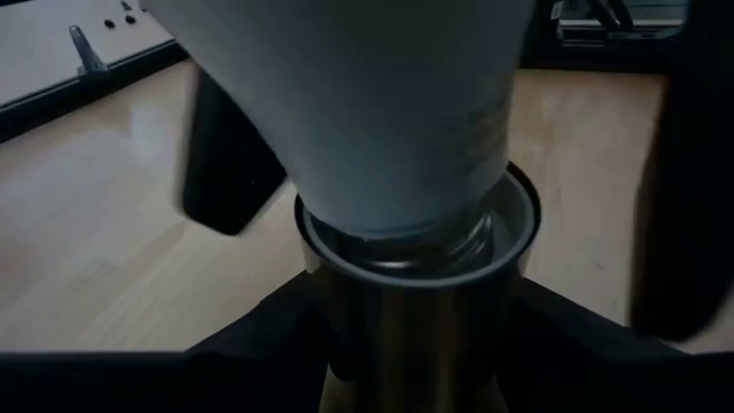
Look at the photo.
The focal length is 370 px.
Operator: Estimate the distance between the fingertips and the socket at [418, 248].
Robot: 5.0 cm.
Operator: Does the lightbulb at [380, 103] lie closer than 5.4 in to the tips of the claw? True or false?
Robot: True.
